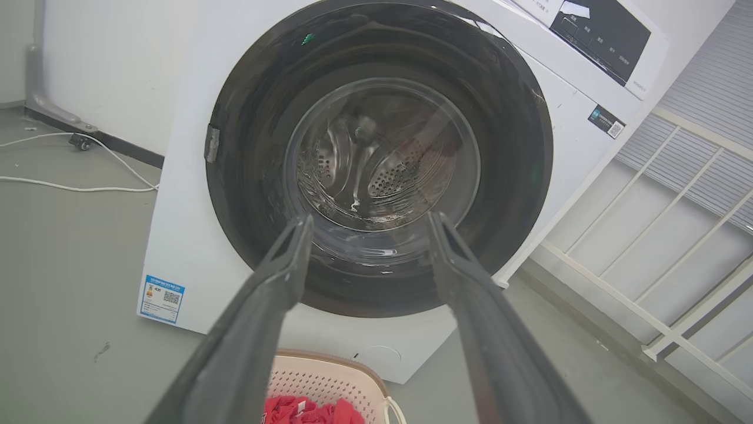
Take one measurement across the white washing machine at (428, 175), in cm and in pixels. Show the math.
Physical size ≈ 62.0 cm
Edges: (173, 124), (568, 203)
Apparent size = √((568 − 173)² + (203 − 124)²) = 403 px
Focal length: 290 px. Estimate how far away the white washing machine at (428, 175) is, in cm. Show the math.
Depth = focal length × physical size ÷ apparent size = 290 × 62.0 ÷ 403 = 44.6 cm
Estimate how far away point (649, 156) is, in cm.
147.2
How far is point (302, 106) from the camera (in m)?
0.39
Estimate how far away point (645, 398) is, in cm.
121.1
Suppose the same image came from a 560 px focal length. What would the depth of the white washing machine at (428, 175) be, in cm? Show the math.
Depth = focal length × physical size ÷ apparent size = 560 × 62.0 ÷ 403 = 86.2 cm
